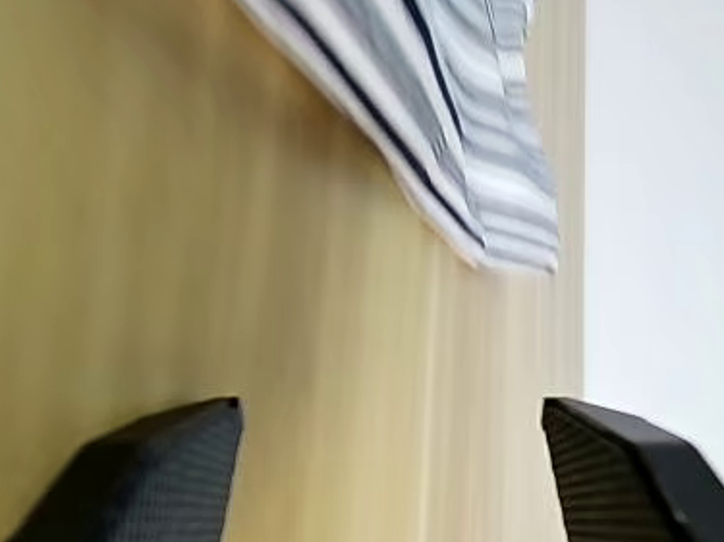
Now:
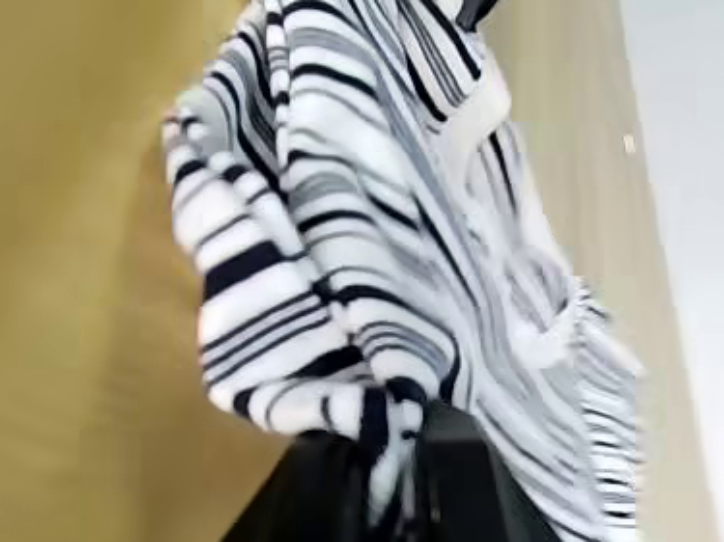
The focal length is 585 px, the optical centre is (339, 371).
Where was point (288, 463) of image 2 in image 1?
on the gripper
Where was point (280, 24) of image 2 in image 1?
out of view
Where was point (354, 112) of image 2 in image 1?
out of view
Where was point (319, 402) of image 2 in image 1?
moved
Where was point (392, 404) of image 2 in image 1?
moved
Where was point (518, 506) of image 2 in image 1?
on the gripper
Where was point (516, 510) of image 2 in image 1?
on the gripper
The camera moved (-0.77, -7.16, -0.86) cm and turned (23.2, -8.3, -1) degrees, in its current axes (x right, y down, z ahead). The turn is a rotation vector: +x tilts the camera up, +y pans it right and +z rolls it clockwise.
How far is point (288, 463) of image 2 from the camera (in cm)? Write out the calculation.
Same point in image 1: it moves with the camera, so can't triangulate
Depth ≈ 7.6 cm
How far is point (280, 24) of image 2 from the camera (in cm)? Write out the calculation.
Same point in image 1: out of view, so can't triangulate
Depth ≈ 14.5 cm
